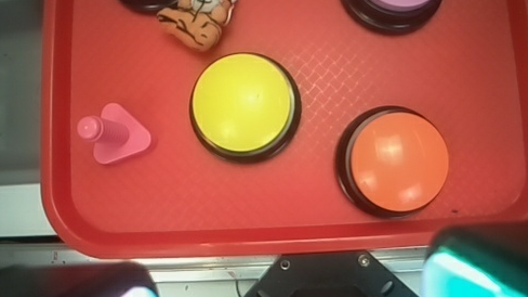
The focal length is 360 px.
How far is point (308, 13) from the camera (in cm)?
30.0
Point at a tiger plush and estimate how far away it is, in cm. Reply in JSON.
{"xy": [198, 12], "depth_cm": 27.3}
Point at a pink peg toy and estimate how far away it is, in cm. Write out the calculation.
Pixel: (111, 132)
Edge pixels: (93, 147), (135, 119)
Span in pixels = sqrt((135 - 93)**2 + (147 - 119)**2) = 50 px
Real span ~ 3.9 cm
Depth = focal length * real span / span in pixels = 360 * 3.9 / 50 = 28.1 cm
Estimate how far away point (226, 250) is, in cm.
27.3
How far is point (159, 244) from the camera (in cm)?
27.3
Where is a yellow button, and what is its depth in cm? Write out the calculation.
Pixel: (245, 104)
Edge pixels: (190, 107), (300, 107)
Span in pixels = 300 - 190 = 110 px
Real span ~ 8.1 cm
Depth = focal length * real span / span in pixels = 360 * 8.1 / 110 = 26.5 cm
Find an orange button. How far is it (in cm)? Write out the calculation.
Pixel: (397, 159)
Edge pixels: (350, 162), (448, 162)
Span in pixels = 448 - 350 = 98 px
Real span ~ 7.3 cm
Depth = focal length * real span / span in pixels = 360 * 7.3 / 98 = 26.8 cm
